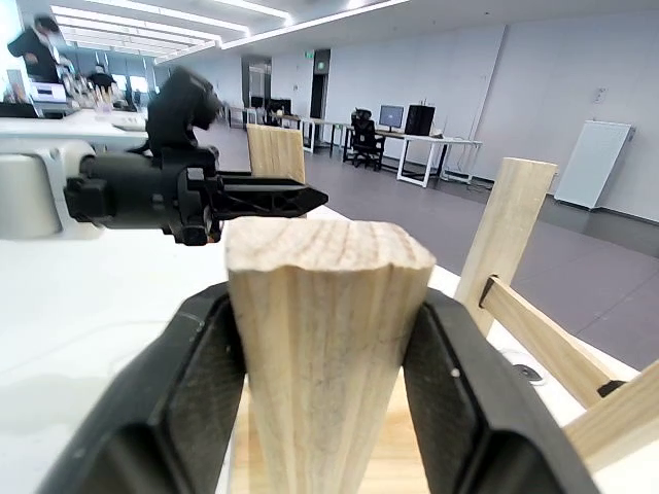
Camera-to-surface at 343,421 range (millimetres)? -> 92 mm.
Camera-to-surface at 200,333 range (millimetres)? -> 66 mm.
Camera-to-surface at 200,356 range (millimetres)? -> 63 mm.
